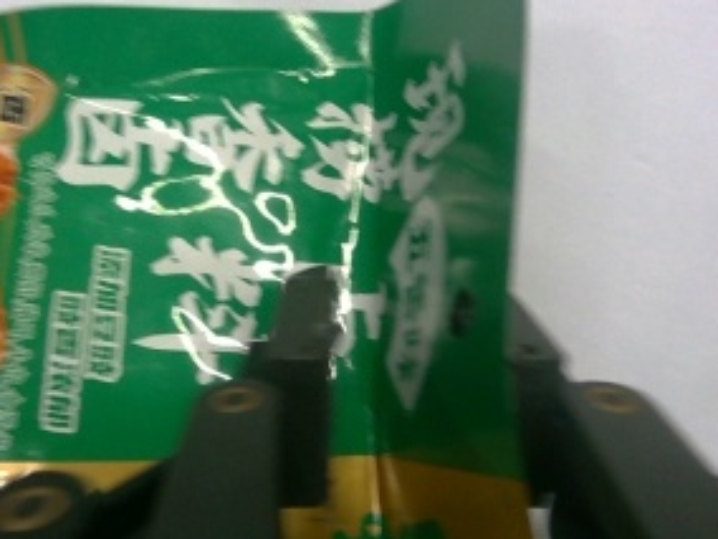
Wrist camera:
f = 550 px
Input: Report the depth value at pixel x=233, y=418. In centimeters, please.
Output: About 6.6 cm from the camera.
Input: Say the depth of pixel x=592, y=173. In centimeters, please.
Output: Maybe 14.7 cm.
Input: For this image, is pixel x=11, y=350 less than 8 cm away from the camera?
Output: no
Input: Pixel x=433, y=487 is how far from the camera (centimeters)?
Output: Around 7.9 cm.
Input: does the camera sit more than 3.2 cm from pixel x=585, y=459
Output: yes
